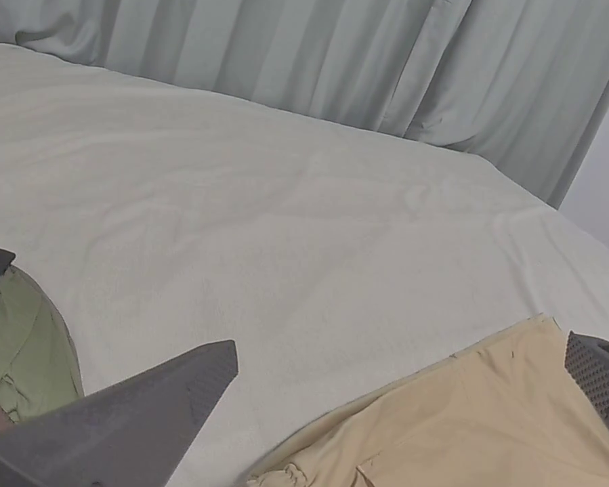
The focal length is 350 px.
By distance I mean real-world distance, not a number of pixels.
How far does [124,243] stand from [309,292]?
22.2 centimetres

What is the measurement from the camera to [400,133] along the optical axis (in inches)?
51.54

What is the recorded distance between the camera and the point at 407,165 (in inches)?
39.28

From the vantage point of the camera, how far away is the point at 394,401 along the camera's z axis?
27.0 centimetres

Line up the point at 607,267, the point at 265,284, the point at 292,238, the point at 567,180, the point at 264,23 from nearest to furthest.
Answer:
the point at 265,284 → the point at 292,238 → the point at 607,267 → the point at 264,23 → the point at 567,180

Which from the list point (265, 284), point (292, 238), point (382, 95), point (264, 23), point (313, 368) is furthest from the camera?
point (382, 95)

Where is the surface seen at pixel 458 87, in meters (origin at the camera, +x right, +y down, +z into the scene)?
(0.613, -0.626, 1.233)

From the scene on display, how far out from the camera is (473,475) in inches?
9.54

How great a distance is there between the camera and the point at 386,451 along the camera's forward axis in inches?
10.00

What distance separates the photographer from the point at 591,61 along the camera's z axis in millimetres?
1247

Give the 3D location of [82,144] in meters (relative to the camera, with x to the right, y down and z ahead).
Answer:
(-0.373, -0.143, 0.538)

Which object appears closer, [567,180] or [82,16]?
[82,16]

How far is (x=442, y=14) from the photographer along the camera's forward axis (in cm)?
101.0

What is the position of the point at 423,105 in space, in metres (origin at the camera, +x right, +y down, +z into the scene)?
(0.481, -0.567, 1.316)

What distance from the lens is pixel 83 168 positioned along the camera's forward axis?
0.49 meters

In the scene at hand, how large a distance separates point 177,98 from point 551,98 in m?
1.65

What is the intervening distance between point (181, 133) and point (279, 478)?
0.67 meters

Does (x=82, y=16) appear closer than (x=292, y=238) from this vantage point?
No

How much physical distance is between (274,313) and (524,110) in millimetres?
1583

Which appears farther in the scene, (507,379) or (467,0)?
(467,0)

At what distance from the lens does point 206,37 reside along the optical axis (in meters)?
0.95

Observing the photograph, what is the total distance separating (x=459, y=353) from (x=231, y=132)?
667 mm

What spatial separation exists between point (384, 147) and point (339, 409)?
3.207ft
